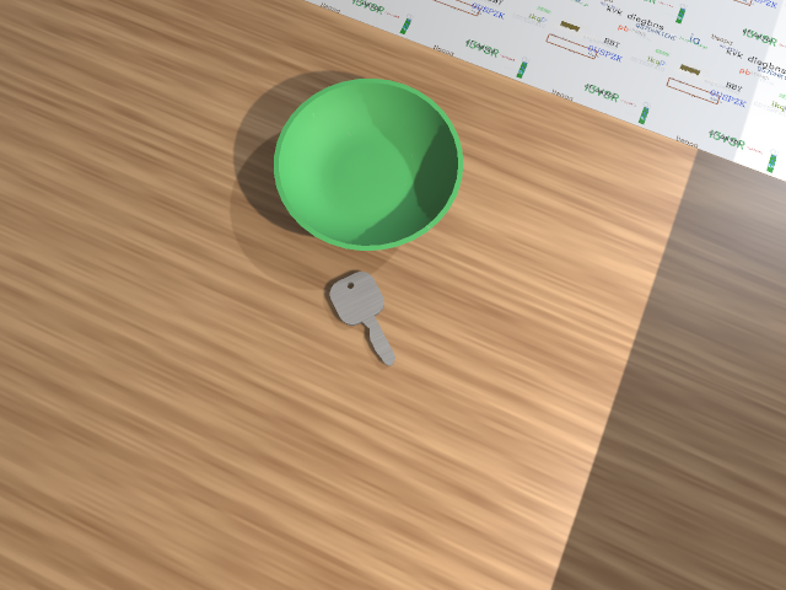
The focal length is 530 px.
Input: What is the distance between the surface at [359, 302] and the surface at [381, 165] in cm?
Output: About 8.9 centimetres
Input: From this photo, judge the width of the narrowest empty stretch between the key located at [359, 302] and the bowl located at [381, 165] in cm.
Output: About 1.6 centimetres
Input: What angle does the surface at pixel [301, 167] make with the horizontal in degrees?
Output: About 40 deg
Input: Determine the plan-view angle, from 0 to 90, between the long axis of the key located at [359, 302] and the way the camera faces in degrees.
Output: About 27 deg
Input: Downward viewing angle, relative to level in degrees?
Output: About 76 deg
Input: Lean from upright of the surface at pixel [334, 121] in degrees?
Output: About 50 deg
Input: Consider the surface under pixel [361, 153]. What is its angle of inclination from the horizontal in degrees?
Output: About 0 deg
